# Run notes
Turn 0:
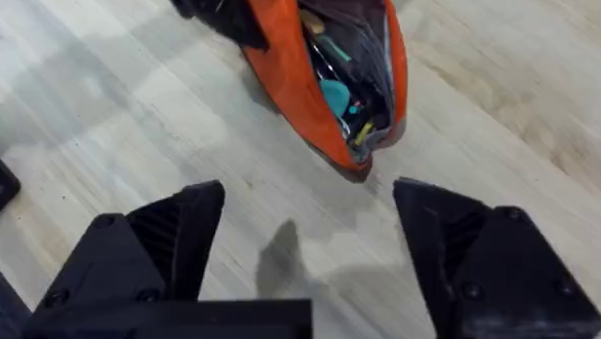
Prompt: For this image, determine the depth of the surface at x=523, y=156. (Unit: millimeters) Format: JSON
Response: {"value_mm": 354}

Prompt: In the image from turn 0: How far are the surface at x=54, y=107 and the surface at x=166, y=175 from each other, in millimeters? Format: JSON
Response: {"value_mm": 156}

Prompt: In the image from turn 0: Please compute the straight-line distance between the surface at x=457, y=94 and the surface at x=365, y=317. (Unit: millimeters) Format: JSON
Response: {"value_mm": 233}

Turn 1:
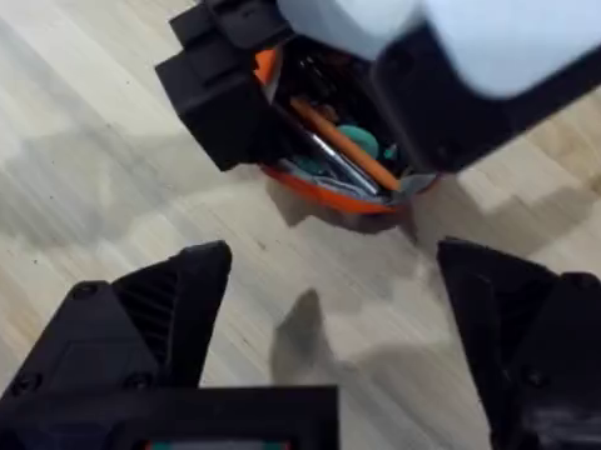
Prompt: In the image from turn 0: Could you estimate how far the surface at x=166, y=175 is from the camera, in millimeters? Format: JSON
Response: {"value_mm": 389}

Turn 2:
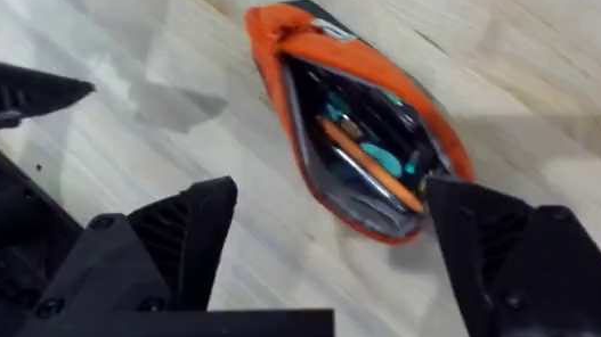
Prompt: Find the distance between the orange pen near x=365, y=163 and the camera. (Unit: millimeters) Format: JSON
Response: {"value_mm": 333}

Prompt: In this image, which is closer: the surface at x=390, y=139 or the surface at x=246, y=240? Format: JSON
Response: {"value": "surface at x=390, y=139"}

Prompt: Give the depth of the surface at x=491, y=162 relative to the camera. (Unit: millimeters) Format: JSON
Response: {"value_mm": 347}

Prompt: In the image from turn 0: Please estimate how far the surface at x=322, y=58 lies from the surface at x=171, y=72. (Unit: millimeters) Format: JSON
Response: {"value_mm": 170}

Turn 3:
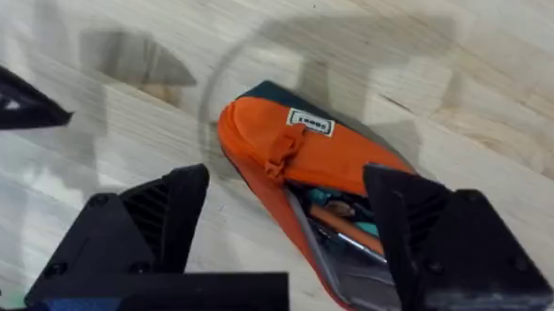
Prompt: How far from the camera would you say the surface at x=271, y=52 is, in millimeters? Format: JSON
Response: {"value_mm": 296}

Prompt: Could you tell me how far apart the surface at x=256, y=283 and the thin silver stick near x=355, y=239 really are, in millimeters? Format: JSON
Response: {"value_mm": 206}

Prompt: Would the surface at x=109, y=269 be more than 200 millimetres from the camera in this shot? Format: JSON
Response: {"value": false}

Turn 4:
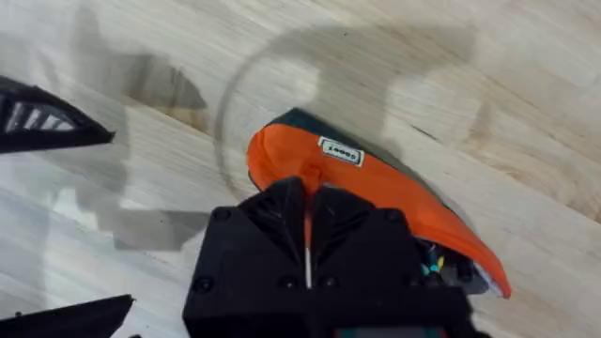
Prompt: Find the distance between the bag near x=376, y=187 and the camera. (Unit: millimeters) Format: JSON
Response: {"value_mm": 245}

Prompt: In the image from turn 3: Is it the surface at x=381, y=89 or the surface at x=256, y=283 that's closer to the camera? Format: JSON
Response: {"value": "surface at x=256, y=283"}

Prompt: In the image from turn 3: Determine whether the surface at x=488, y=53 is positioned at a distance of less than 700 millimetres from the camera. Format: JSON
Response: {"value": true}

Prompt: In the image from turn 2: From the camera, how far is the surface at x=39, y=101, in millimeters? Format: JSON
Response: {"value_mm": 265}

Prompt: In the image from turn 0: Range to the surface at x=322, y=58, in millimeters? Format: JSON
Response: {"value_mm": 358}

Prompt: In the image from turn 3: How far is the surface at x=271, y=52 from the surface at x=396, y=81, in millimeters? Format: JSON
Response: {"value_mm": 112}

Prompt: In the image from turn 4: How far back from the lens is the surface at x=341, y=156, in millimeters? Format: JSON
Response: {"value_mm": 264}

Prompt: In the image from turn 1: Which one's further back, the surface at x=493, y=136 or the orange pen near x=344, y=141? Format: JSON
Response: {"value": "orange pen near x=344, y=141"}

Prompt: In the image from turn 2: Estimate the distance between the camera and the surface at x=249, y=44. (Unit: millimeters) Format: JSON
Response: {"value_mm": 405}

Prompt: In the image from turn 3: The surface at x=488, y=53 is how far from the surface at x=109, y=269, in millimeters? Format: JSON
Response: {"value_mm": 318}

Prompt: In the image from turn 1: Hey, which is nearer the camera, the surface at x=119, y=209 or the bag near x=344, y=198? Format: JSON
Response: {"value": "bag near x=344, y=198"}

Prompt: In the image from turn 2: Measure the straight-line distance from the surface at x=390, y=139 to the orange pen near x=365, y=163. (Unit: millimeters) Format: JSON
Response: {"value_mm": 30}

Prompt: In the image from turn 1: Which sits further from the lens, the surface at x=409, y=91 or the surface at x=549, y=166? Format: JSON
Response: {"value": "surface at x=549, y=166"}

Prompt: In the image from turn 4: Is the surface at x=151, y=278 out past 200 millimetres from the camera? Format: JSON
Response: {"value": true}

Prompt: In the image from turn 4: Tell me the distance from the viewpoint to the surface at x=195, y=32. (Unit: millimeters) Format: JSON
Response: {"value_mm": 287}

